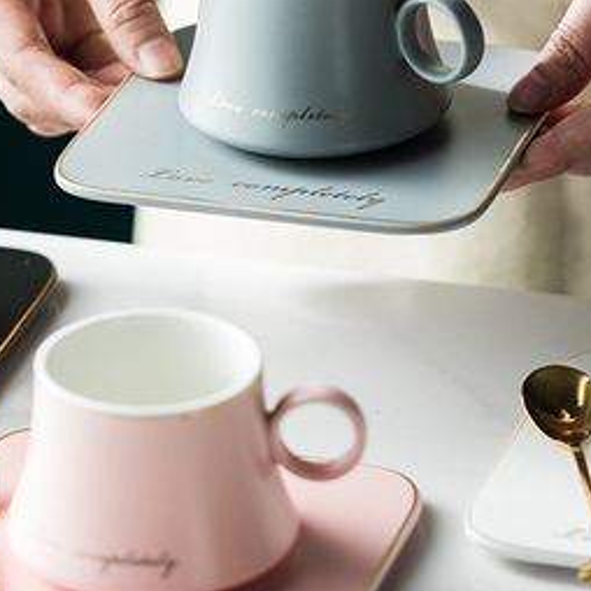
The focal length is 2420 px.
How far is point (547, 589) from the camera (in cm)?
77.6
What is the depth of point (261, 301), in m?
0.95
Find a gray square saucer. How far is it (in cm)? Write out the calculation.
Position in the image: (303, 187)
Edges: (57, 164), (522, 150)
Apparent size = √((522 − 57)² + (164 − 150)²) = 465 px
Physical size ≈ 16.6 cm
Depth = focal length × physical size ÷ apparent size = 2420 × 16.6 ÷ 465 = 86.4 cm
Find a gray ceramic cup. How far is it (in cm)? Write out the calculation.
Position in the image: (319, 33)
Edges: (198, 22), (480, 54)
Apparent size = √((480 − 198)² + (54 − 22)²) = 284 px
Physical size ≈ 10.1 cm
Depth = focal length × physical size ÷ apparent size = 2420 × 10.1 ÷ 284 = 86.1 cm
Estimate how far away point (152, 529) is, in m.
0.73
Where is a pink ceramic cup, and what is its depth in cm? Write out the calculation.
Position in the image: (159, 459)
Edges: (10, 515), (345, 394)
Apparent size = √((345 − 10)² + (515 − 394)²) = 356 px
Physical size ≈ 10.8 cm
Depth = focal length × physical size ÷ apparent size = 2420 × 10.8 ÷ 356 = 73.4 cm
